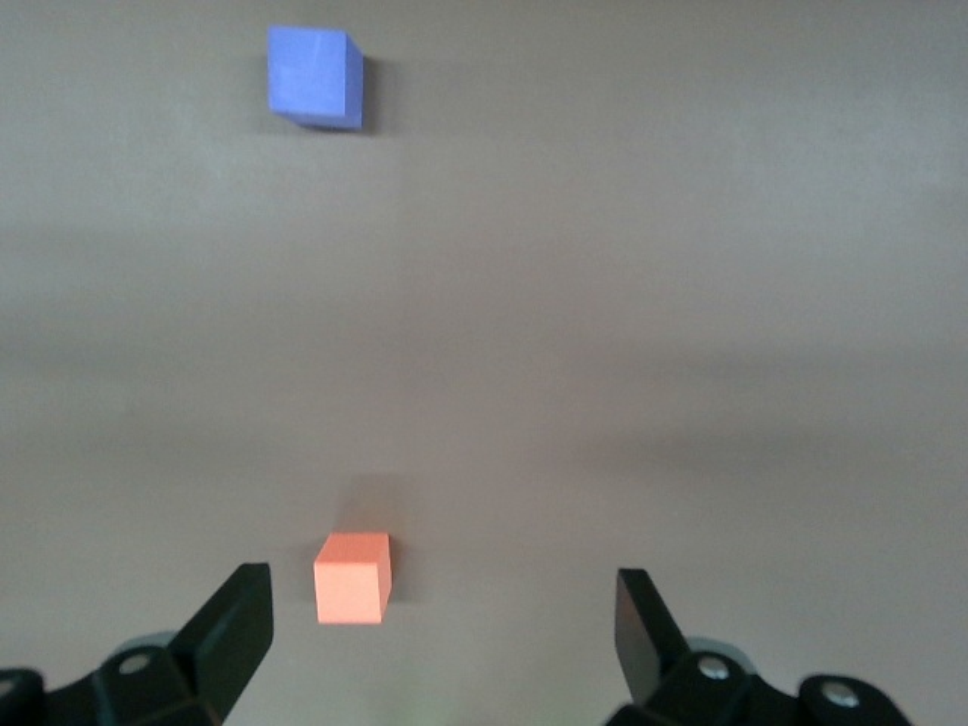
The end-effector-frame vertical offset from the gripper line to the blue block at (313, 61) comes out to 258 millimeters up.
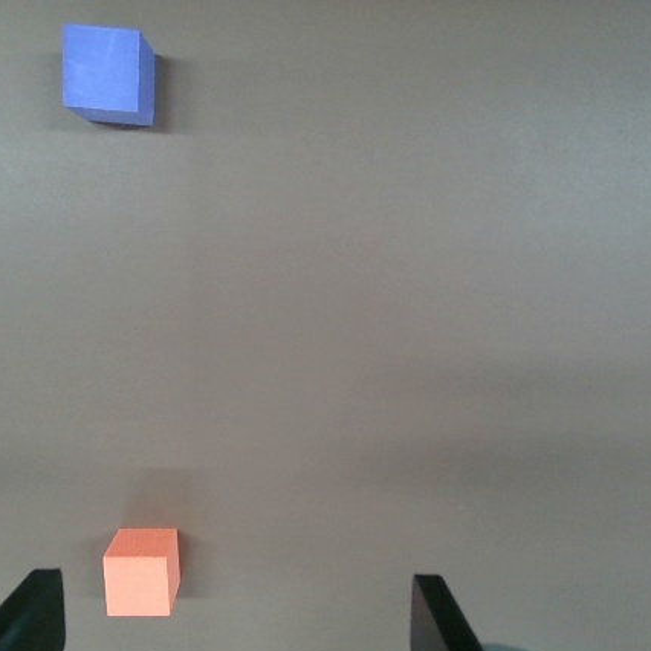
The end-effector-frame vertical offset from the gripper line to the blue block at (110, 61) comes out to 264 millimeters up.
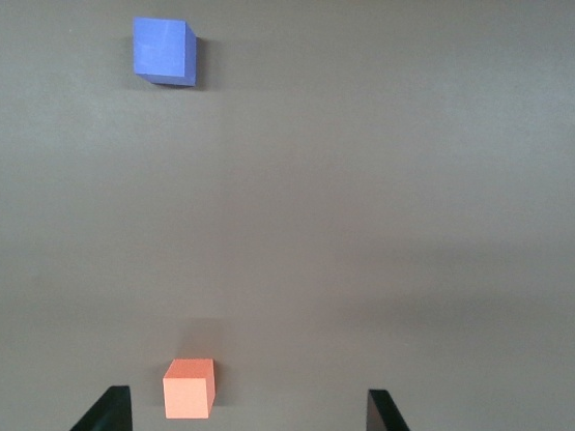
The end-effector-frame vertical offset from the gripper line to the blue block at (165, 41) comes out to 263 millimeters up.
